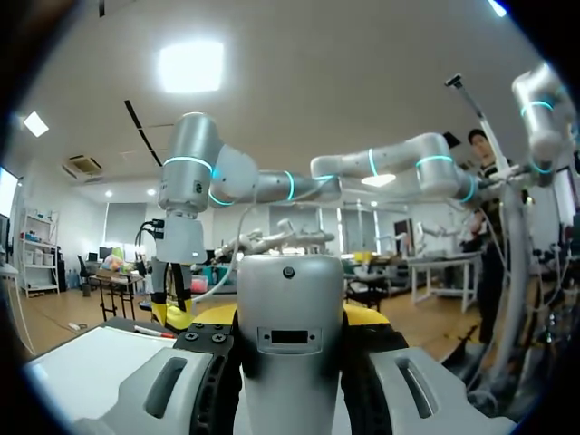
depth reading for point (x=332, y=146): 2.9 metres.
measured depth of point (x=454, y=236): 2.8 metres.
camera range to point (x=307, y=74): 1.5 metres.
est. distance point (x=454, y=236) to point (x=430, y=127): 2.2 metres.
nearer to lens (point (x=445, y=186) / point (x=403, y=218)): Point (x=445, y=186).
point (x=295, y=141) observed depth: 2.7 metres.
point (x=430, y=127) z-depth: 2.1 metres.
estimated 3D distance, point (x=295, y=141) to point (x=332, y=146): 0.6 metres.
